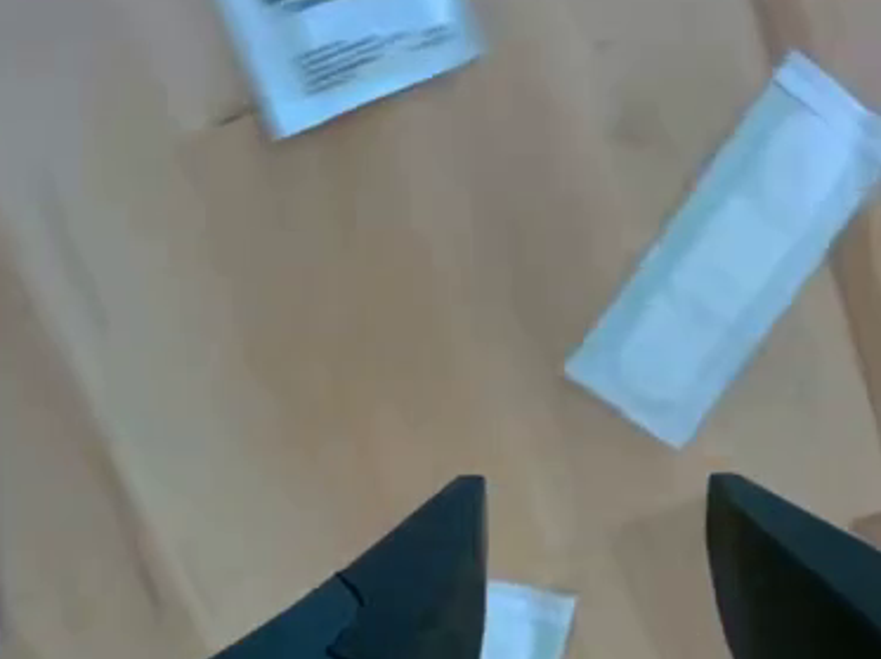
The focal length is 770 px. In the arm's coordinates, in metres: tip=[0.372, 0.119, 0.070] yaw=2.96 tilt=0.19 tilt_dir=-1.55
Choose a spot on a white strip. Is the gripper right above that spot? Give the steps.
White strip: at (735, 246)
Spot straight below the gripper: (598, 407)
Gap right in the image ≈ 0.032 m
Gap up in the image ≈ 0.038 m
Image right, in the arm's axes = (cos(yaw), sin(yaw)) = (cos(2.96), sin(2.96)) = (-0.984, 0.181)
Image up, in the arm's axes = (-sin(yaw), cos(yaw)) = (-0.181, -0.984)
Move = gap right * image right + gap up * image up = 0.032 * (-0.984, 0.181) + 0.038 * (-0.181, -0.984) = (-0.038, -0.032) m
Target = tip + move = (0.372, 0.119) + (-0.038, -0.032) = (0.334, 0.087) m
Length of the move = sqrt((-0.038)^2 + (-0.032)^2) = 0.050 m
Lined up (within 0.02 m)? 0.050 >= 0.02, so no
